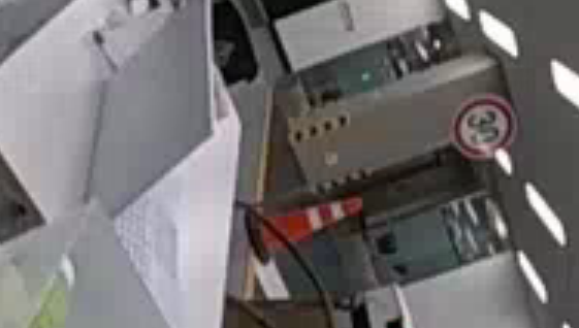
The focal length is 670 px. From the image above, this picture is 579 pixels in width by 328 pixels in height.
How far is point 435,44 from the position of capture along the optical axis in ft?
33.56

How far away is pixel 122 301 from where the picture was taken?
0.48 metres

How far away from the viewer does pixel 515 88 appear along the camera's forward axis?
7.68m

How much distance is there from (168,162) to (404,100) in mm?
7685

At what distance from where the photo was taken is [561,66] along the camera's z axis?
5757 millimetres

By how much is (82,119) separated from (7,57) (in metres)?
0.16

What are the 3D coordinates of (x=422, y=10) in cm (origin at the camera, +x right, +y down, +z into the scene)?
(202.1, -232.7, 1013.2)

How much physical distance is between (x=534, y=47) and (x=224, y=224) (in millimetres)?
5674

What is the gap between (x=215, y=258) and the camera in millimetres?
1318

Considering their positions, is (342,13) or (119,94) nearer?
(119,94)

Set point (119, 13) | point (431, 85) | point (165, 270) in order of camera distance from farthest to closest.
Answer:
1. point (431, 85)
2. point (119, 13)
3. point (165, 270)

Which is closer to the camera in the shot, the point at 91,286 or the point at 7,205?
the point at 91,286

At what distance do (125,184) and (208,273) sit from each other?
47.2cm

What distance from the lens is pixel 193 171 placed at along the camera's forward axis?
1390 mm

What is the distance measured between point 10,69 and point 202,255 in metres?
0.55

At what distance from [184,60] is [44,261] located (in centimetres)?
55.4

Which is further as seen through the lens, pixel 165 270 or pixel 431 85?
pixel 431 85

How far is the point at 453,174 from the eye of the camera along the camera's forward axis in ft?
36.57

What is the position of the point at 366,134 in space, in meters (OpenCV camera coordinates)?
(0.974, -0.368, 8.416)

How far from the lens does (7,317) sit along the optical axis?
0.34 m

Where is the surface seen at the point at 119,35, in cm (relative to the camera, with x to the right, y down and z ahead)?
(-28.7, -21.7, 113.8)

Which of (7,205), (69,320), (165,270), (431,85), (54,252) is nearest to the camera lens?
(54,252)

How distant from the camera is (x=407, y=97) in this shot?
8.25m
